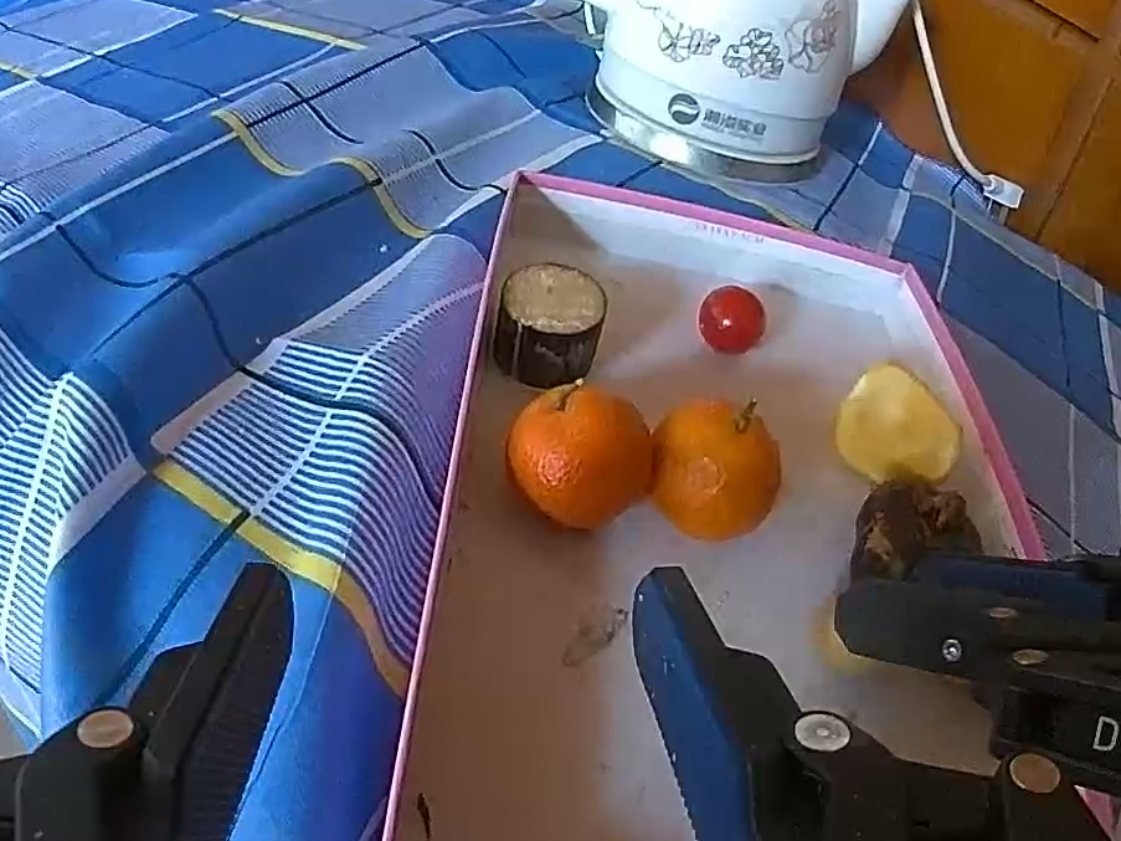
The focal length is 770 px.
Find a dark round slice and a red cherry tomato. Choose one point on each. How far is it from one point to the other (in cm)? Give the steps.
Dark round slice: pixel (551, 306), depth ≈ 24.6 cm
Red cherry tomato: pixel (730, 312), depth ≈ 27.0 cm
Gap across the image ≈ 7.0 cm
Depth gap = 27.0 - 24.6 = 2.4 cm
Distance = sqrt(gap across the image^2 + depth gap^2) = sqrt(7.0^2 + 2.4^2) = 7.4 cm
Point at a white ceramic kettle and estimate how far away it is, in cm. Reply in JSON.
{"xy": [738, 31], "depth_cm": 35.4}
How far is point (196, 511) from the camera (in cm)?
20.4
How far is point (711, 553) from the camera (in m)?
0.212
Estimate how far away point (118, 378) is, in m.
0.213
